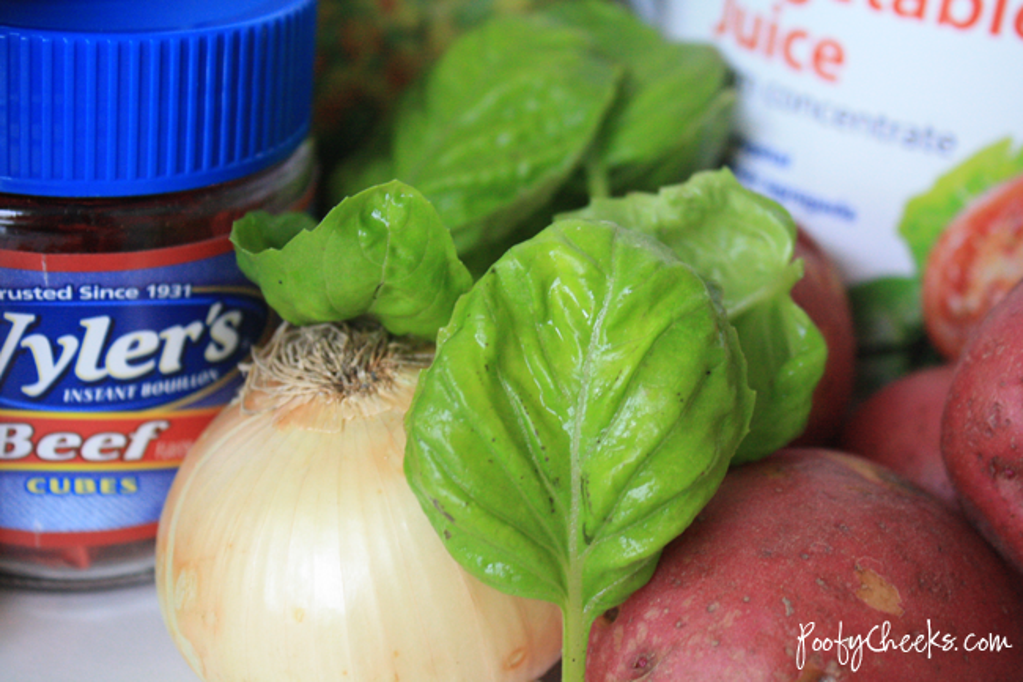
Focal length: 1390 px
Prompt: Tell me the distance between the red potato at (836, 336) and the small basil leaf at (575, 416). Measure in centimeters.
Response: 9.4 centimeters

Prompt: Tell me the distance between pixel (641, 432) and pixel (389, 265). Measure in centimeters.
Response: 4.8 centimeters

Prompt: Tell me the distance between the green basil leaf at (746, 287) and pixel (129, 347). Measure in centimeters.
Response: 10.9 centimeters

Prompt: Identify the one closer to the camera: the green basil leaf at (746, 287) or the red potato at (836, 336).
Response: the green basil leaf

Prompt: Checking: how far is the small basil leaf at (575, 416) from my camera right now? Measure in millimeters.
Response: 207 millimeters

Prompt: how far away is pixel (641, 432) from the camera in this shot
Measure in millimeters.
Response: 204 millimeters

